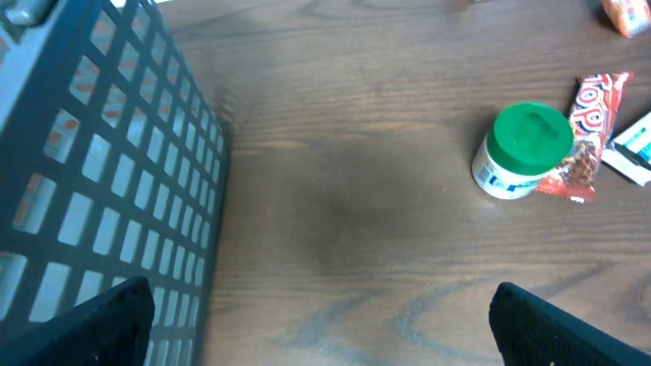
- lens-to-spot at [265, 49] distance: 496 millimeters
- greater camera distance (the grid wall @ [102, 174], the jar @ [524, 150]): The jar
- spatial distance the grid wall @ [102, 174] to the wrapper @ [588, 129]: 440 millimeters
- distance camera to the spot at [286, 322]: 333 millimeters
